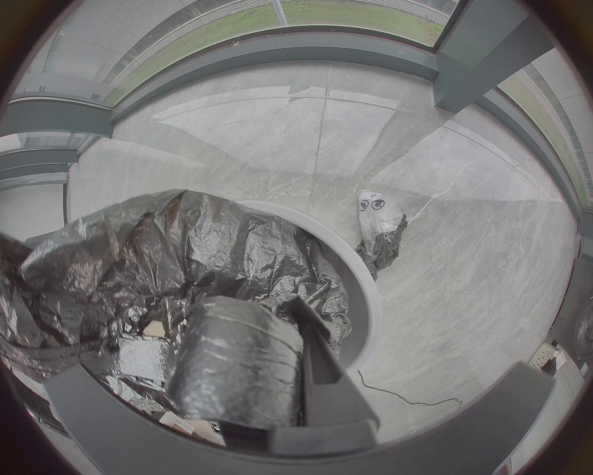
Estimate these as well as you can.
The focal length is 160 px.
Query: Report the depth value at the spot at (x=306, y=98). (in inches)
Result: 12 in
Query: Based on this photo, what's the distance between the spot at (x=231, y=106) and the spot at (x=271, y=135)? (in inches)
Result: 6 in
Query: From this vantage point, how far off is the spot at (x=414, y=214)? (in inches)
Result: 12 in
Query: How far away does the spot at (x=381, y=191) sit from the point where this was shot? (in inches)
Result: 12 in
